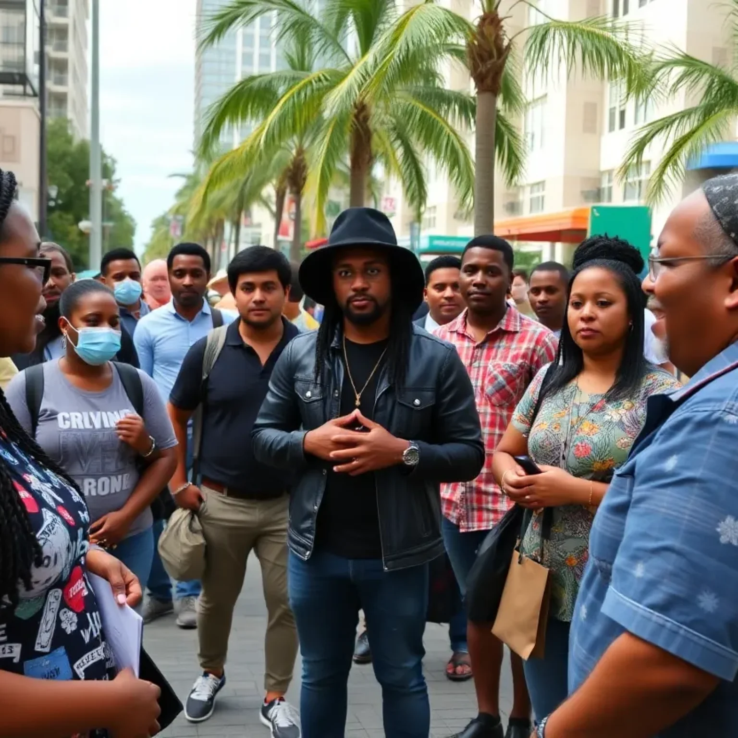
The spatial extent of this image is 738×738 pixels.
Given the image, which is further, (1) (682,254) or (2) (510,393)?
(2) (510,393)

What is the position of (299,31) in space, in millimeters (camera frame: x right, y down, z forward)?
(-1273, -6136, 17016)

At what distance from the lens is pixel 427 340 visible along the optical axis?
3695mm

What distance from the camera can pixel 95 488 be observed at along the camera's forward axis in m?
4.10

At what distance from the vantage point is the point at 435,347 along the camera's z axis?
367 centimetres

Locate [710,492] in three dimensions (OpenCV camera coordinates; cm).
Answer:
(53, 19, 144)

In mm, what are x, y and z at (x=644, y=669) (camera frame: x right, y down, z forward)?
(437, 477, 1483)

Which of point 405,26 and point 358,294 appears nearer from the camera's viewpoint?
point 358,294

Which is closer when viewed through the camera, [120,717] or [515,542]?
[120,717]

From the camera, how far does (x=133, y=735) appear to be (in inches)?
72.8

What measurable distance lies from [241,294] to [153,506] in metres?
1.18

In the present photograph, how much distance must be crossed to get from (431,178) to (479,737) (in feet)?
165

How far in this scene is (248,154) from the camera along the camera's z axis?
16.8m

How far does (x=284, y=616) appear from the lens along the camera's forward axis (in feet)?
15.0

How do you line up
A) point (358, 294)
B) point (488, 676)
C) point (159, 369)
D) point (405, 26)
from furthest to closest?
1. point (405, 26)
2. point (159, 369)
3. point (488, 676)
4. point (358, 294)

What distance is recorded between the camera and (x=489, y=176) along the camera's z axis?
13.1 metres

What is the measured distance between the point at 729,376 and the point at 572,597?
1.98 m

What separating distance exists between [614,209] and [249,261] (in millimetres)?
8355

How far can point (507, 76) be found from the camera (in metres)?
15.5

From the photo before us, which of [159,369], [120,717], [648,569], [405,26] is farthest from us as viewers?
[405,26]

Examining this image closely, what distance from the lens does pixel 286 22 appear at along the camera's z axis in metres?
16.9

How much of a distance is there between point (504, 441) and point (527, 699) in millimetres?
1266

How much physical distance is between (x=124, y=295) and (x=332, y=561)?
4.54 meters
